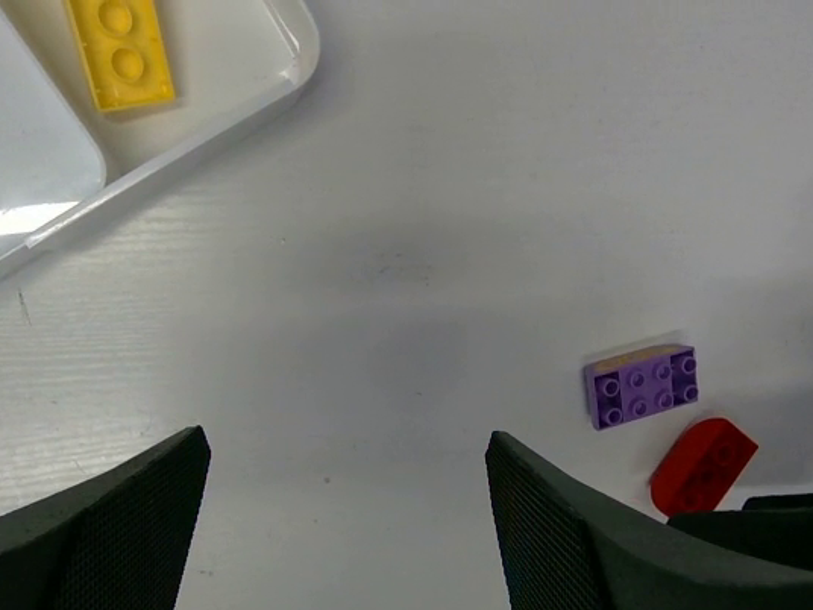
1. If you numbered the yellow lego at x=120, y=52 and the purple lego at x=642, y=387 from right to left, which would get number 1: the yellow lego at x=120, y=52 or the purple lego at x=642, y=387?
the purple lego
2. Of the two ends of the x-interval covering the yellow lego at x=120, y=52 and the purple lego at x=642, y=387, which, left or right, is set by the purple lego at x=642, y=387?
right
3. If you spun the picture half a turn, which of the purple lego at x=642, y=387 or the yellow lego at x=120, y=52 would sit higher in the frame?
the purple lego
